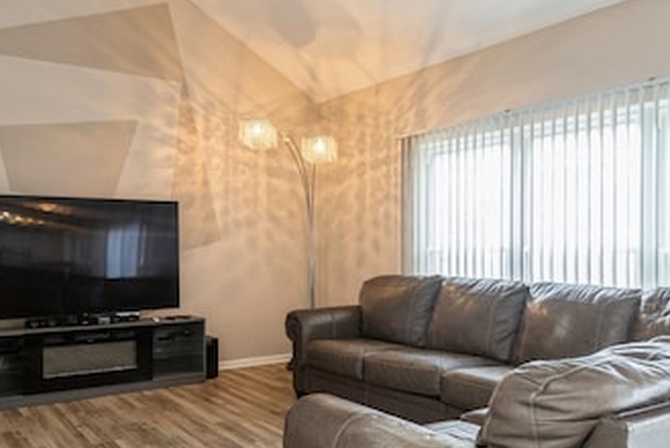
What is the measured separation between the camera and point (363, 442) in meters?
1.71

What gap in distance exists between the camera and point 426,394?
362 cm

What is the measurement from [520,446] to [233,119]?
469 cm

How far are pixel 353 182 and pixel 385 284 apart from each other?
1420 mm

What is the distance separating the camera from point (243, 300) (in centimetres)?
570

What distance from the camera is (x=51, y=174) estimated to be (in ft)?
15.1

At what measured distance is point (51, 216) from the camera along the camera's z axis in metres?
4.33

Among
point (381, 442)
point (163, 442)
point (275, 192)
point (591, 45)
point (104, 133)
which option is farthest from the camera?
point (275, 192)

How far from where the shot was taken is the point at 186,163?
17.6ft

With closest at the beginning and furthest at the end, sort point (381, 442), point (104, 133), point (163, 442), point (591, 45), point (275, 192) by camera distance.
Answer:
point (381, 442), point (163, 442), point (591, 45), point (104, 133), point (275, 192)

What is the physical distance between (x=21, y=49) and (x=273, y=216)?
269 centimetres

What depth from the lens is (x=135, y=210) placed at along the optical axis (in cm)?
479

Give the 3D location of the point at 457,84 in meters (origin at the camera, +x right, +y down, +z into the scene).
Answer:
(0.92, -1.09, 4.94)

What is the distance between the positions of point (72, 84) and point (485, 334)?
12.1 feet

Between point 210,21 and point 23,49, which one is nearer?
point 23,49

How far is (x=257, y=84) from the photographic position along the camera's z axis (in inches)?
229

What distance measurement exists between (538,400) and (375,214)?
13.9 feet

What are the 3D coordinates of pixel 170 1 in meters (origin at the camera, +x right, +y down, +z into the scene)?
(-1.49, -2.00, 5.30)

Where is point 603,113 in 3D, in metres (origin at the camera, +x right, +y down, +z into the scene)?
(1.64, -0.69, 4.06)

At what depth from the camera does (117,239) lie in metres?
4.67

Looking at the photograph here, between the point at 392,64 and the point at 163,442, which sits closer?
the point at 163,442

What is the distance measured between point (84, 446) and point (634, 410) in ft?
9.83

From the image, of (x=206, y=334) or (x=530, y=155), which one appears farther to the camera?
(x=206, y=334)
